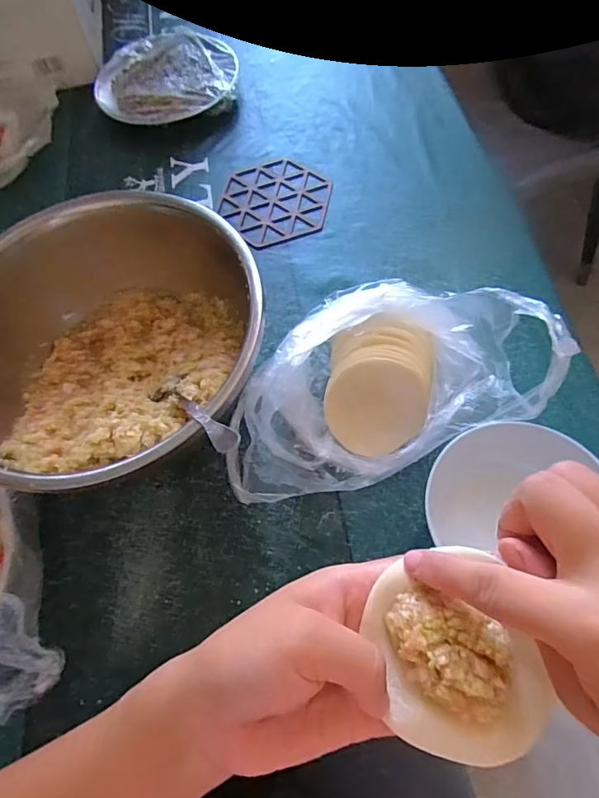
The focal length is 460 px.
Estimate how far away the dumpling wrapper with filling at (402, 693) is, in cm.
19.5
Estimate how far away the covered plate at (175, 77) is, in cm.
62.9
